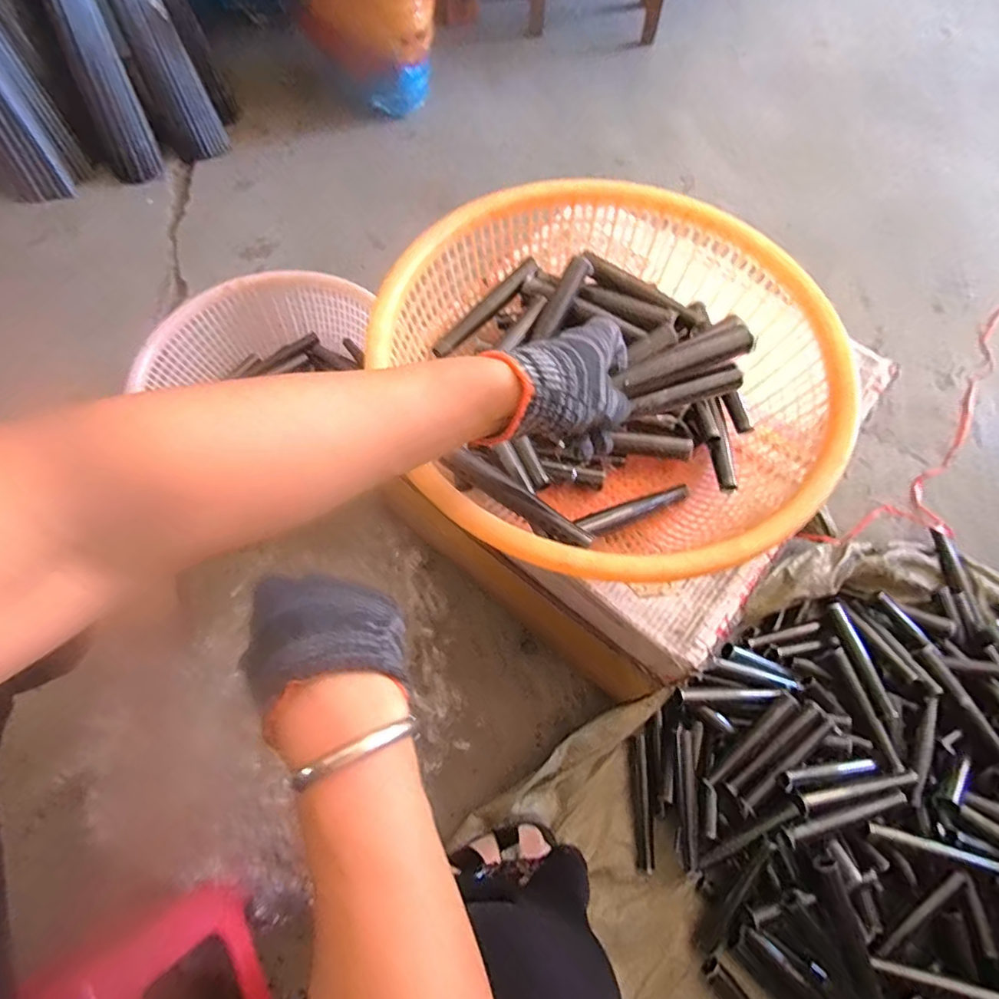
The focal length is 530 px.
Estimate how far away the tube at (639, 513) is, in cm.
49.3
